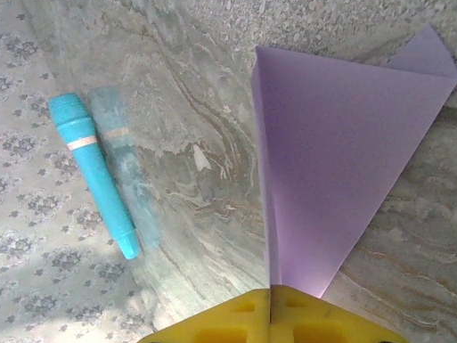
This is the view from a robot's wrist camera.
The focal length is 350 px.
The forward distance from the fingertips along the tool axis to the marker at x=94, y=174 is 35 centimeters.
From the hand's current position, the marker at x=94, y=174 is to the left.
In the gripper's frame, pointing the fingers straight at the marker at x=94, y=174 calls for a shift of 23 centimeters to the left and 12 centimeters down.
